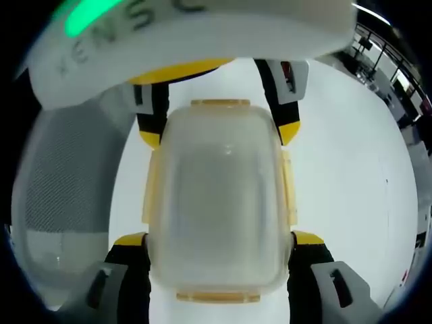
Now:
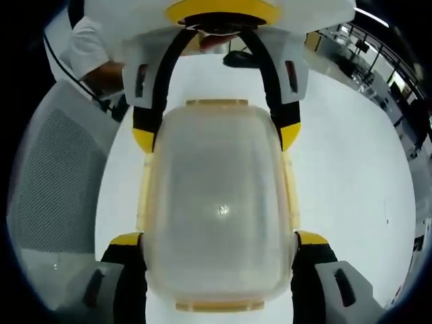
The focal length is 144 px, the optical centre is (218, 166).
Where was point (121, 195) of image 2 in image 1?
hidden
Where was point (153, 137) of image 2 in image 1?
moved
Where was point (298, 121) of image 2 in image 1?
on the gripper
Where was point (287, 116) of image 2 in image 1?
on the gripper
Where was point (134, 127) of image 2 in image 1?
moved
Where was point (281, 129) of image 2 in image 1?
on the gripper
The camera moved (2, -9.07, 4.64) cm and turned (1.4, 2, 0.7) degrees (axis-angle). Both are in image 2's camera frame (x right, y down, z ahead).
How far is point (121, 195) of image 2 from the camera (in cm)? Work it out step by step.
Match in image 1: hidden, so can't triangulate
Estimated depth ≈ 16.4 cm
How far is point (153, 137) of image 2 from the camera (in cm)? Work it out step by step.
Match in image 1: it moved, so can't triangulate
Estimated depth ≈ 11.7 cm
